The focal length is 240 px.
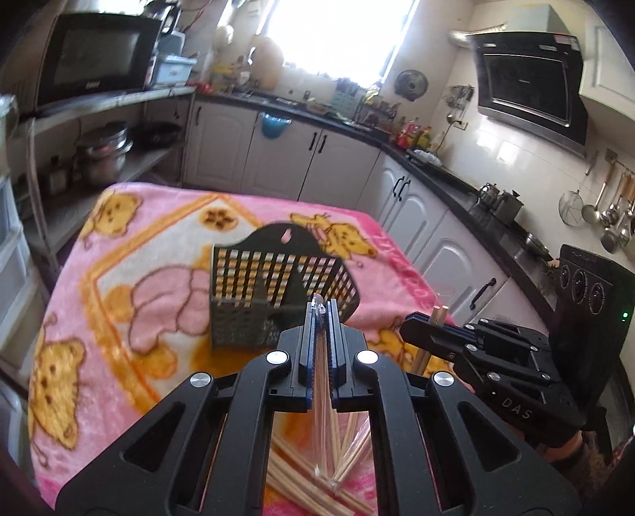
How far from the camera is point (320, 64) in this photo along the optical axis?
5.144ft

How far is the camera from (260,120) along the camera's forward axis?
4.251 ft

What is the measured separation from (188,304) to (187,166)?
4.756ft

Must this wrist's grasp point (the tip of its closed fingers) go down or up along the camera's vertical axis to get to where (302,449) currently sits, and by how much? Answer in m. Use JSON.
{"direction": "down", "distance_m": 0.193}

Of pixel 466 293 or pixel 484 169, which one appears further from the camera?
pixel 484 169

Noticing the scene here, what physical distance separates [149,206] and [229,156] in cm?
110.1

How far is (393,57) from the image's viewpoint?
1.488m

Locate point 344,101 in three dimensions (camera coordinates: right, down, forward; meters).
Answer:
(0.222, -1.232, 1.715)

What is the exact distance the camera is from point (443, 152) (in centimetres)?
163.0

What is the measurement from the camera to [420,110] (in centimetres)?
174.6

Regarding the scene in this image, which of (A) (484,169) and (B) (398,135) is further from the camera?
(B) (398,135)

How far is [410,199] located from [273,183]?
90.0 cm

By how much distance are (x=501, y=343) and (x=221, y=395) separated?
177 millimetres

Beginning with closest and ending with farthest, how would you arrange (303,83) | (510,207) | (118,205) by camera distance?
(118,205) → (510,207) → (303,83)

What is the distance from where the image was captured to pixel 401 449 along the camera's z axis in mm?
39

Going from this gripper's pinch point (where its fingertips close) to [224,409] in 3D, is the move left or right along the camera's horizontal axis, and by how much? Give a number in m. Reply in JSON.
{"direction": "left", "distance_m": 0.029}

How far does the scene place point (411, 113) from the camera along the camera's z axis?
5.763 feet

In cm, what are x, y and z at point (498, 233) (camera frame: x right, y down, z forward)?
(63.5, -6.8, 68.2)

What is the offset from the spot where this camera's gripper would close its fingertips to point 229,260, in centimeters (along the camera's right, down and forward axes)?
(-10.7, -2.6, 15.8)

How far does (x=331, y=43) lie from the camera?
4.825 ft

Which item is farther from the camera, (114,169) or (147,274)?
(114,169)

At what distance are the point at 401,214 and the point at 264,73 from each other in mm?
1497

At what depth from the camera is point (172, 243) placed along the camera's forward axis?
1.327ft

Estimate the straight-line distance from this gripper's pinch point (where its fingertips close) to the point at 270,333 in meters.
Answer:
0.187

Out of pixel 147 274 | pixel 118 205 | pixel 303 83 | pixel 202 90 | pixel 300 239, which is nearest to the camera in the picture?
pixel 300 239

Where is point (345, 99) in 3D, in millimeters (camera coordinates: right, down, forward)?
(232, -1250, 1704)

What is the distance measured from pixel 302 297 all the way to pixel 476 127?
180.6 centimetres
